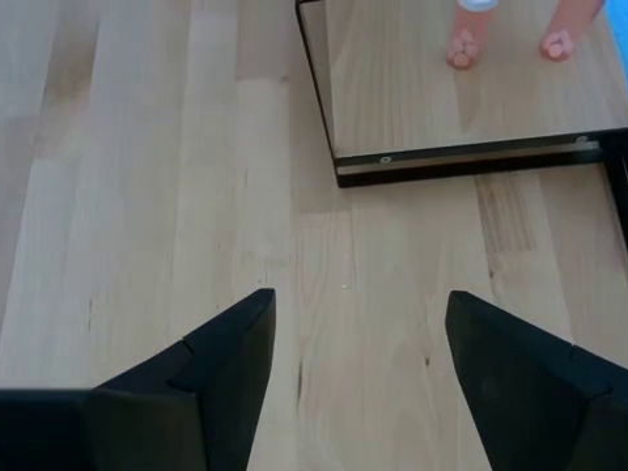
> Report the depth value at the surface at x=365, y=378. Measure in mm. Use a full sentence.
The surface at x=365, y=378 appears at a camera distance of 285 millimeters.
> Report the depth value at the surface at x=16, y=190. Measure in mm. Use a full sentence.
The surface at x=16, y=190 appears at a camera distance of 375 millimeters.
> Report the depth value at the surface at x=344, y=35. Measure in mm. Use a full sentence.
The surface at x=344, y=35 appears at a camera distance of 317 millimeters.
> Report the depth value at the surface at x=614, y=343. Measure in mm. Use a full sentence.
The surface at x=614, y=343 appears at a camera distance of 269 millimeters.
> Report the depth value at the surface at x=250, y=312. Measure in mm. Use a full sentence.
The surface at x=250, y=312 appears at a camera distance of 90 millimeters.
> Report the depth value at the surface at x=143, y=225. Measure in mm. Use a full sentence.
The surface at x=143, y=225 appears at a camera distance of 346 millimeters.
